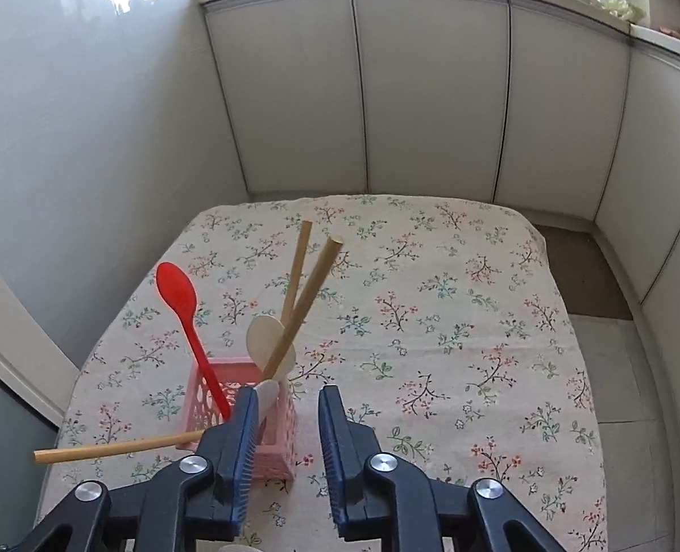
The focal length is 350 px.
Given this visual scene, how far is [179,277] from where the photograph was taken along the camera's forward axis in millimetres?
219

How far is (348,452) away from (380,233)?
46.3 cm

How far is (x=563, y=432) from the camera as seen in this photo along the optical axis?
285 mm

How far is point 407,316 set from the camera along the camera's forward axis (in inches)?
16.37

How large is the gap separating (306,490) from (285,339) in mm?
162

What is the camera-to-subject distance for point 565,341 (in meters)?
0.368

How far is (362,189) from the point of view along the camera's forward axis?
107.7 cm

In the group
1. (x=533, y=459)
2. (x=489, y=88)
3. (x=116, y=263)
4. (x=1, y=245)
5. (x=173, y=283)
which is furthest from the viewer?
(x=489, y=88)

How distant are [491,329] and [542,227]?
0.896 m

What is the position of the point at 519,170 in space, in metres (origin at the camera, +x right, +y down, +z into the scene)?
(0.555, -0.329, 0.932)

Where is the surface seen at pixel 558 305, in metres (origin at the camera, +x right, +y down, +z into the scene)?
(0.303, 0.032, 0.411)

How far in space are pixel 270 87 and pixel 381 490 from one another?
1.019 meters

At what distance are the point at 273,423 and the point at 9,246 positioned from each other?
445 millimetres

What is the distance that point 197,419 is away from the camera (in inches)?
9.12

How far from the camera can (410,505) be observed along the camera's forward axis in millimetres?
61

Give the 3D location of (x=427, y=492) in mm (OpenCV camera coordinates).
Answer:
(21, 47, 65)

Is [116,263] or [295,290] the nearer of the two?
[295,290]

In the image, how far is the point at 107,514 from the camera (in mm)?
50

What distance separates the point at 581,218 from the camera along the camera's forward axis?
99.7 centimetres

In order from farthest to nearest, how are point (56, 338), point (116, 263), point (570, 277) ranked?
point (570, 277)
point (116, 263)
point (56, 338)

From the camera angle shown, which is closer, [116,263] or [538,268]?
[538,268]

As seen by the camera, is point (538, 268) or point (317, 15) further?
point (317, 15)

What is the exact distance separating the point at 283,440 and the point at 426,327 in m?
0.241
